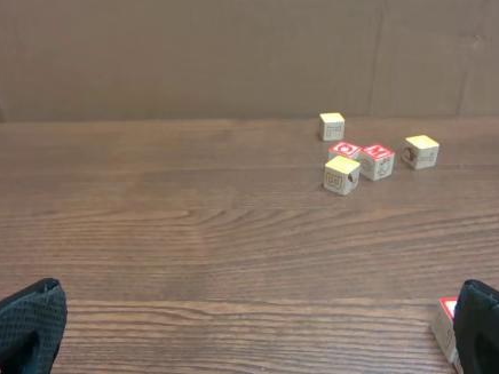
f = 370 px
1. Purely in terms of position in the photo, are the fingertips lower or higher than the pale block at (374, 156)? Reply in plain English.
The fingertips are lower in the photo.
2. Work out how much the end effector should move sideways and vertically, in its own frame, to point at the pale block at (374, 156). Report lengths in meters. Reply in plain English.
You'd move 0.139 m right and 0.106 m down.
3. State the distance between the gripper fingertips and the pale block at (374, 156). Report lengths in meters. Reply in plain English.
approx 0.371 m
